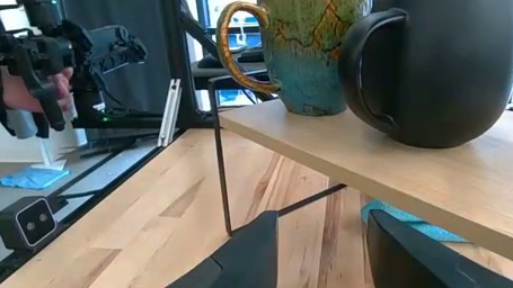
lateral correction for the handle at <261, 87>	left
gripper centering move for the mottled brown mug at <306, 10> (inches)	left by 0.0 and up by 2.6
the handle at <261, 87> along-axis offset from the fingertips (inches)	9.2
